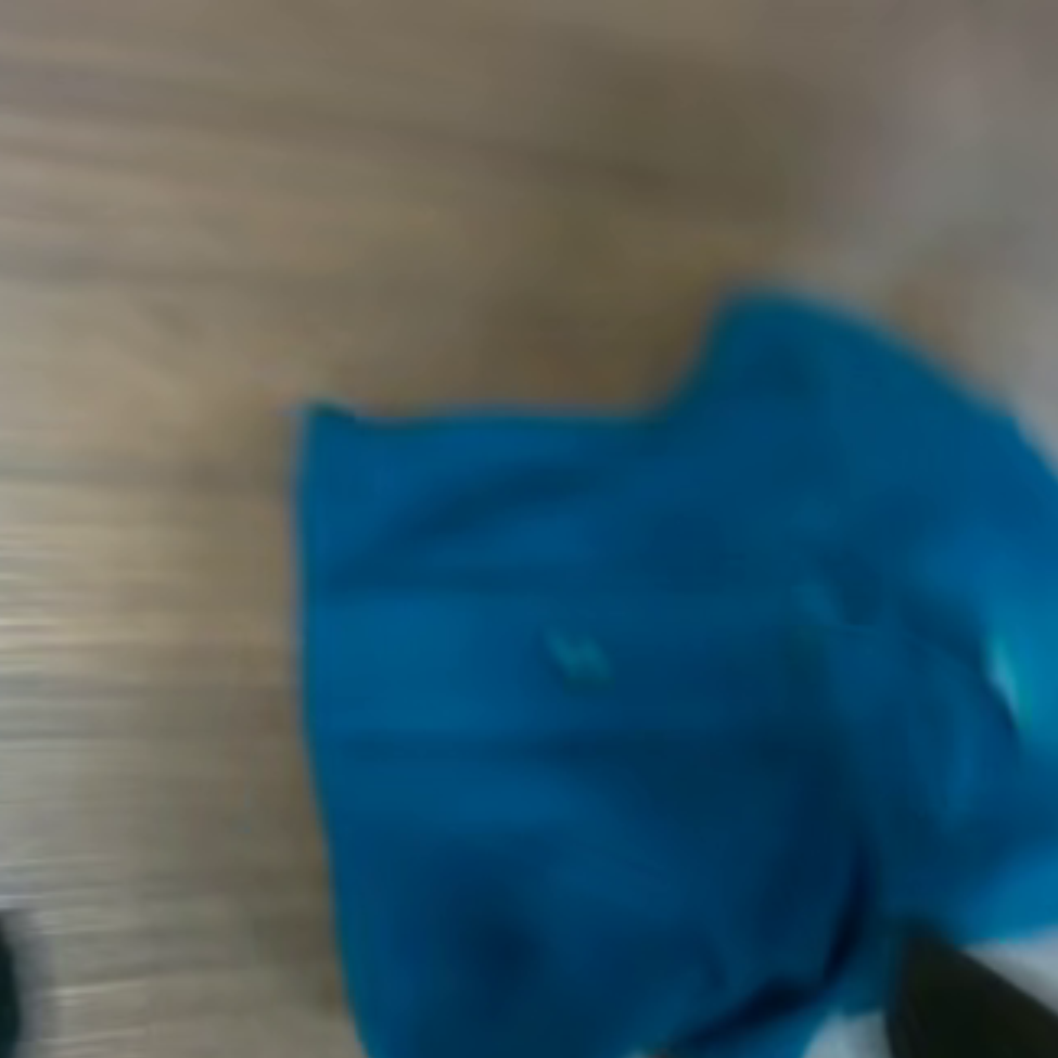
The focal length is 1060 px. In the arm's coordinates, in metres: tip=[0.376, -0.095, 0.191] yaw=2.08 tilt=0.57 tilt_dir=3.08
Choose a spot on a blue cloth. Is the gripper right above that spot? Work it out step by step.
Blue cloth: pixel (724, 633)
Spot straight below the gripper: (209, 722)
Error right in the picture ≈ 0.152 m
Error up in the picture ≈ 0.025 m
Picture right, in the arm's axes = (cos(yaw), sin(yaw)) = (cos(2.08), sin(2.08)) = (-0.487, 0.873)
Picture up, in the arm's axes = (-sin(yaw), cos(yaw)) = (-0.873, -0.487)
Move = error right × picture right + error up × picture up = 0.152 × (-0.487, 0.873) + 0.025 × (-0.873, -0.487) = (-0.096, 0.121) m
New position = tip + move = (0.376, -0.095) + (-0.096, 0.121) = (0.280, 0.026) m
Length of the move = √((-0.096)² + 0.121²) = 0.154 m
Lined up (within 0.02 m)? 0.154 ≥ 0.02, so no
